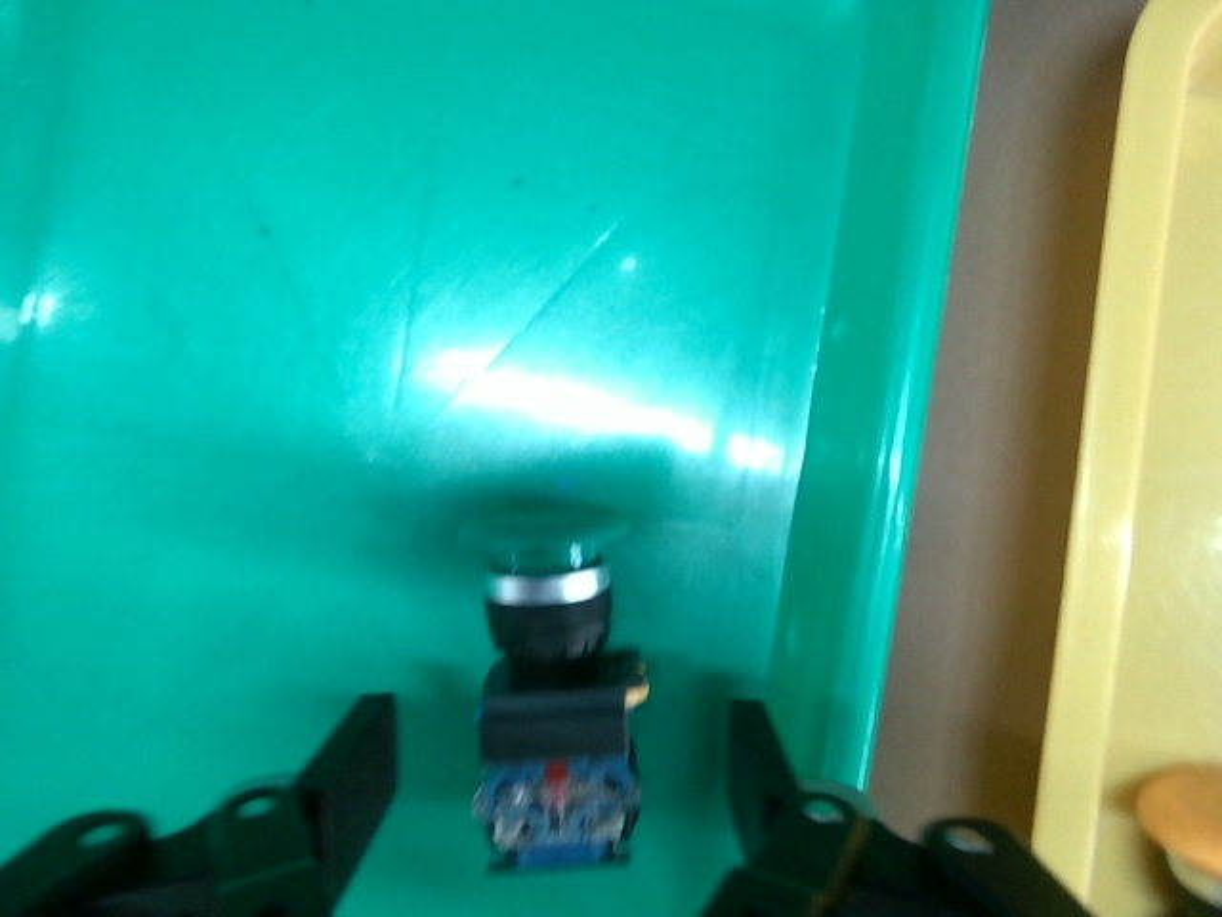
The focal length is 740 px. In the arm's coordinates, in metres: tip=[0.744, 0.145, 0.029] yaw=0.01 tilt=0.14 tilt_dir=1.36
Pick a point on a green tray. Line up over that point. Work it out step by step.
Green tray: at (367, 276)
Spot straight below the gripper: (567, 730)
Offset right in the image ≈ -0.050 m
Offset up in the image ≈ 0.109 m
Image right, in the arm's axes = (cos(yaw), sin(yaw)) = (cos(0.01), sin(0.01)) = (1.000, 0.010)
Image up, in the arm's axes = (-sin(yaw), cos(yaw)) = (-0.010, 1.000)
Move = offset right × image right + offset up × image up = -0.050 × (1.000, 0.010) + 0.109 × (-0.010, 1.000) = (-0.051, 0.108) m
Target = tip + move = (0.744, 0.145) + (-0.051, 0.108) = (0.693, 0.253) m
Distance to move = √((-0.051)² + 0.108²) = 0.119 m
Lined up before the move (within 0.02 m)? 0.119 ≥ 0.02, so no
